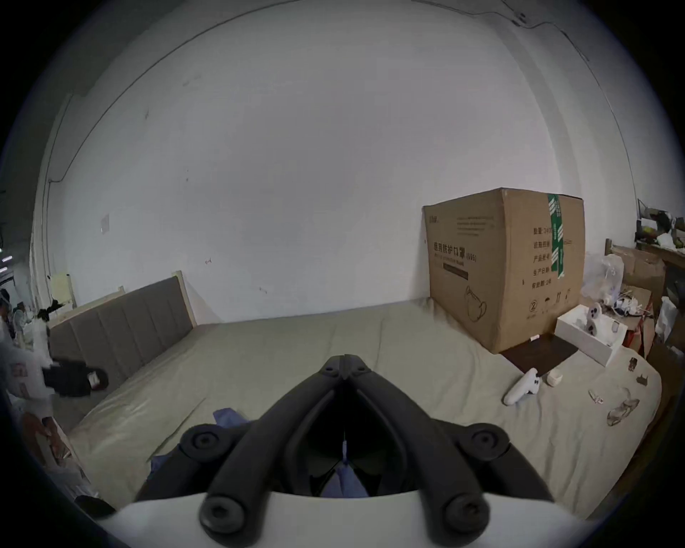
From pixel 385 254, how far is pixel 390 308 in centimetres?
27.8

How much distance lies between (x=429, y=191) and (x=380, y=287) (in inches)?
22.80

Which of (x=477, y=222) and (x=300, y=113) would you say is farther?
(x=300, y=113)

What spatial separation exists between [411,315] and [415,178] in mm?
690

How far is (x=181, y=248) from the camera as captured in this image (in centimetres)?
103.7

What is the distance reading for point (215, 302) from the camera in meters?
1.10

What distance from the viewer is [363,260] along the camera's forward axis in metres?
1.04

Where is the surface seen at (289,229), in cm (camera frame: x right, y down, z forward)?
(-27.5, -23.0, 101.0)

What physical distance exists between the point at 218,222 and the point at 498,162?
1707mm

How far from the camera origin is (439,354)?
56.7 centimetres

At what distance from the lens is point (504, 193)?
39.1 centimetres

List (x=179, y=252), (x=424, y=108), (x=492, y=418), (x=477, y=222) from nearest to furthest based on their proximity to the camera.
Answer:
(x=492, y=418)
(x=477, y=222)
(x=424, y=108)
(x=179, y=252)

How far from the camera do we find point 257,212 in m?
0.99

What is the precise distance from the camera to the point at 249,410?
430 mm

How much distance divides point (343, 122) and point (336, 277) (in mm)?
836

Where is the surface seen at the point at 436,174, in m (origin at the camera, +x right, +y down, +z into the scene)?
(0.501, -0.532, 0.924)

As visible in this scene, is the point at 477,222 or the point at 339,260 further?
the point at 339,260

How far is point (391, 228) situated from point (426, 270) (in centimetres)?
30.1

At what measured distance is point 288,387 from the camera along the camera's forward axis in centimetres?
52.2

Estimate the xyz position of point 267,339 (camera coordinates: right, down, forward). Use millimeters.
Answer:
(-337, 294, 846)

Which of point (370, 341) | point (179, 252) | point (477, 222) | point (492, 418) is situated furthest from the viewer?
point (179, 252)

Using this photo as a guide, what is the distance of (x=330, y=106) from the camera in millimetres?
856

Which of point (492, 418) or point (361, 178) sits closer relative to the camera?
point (492, 418)
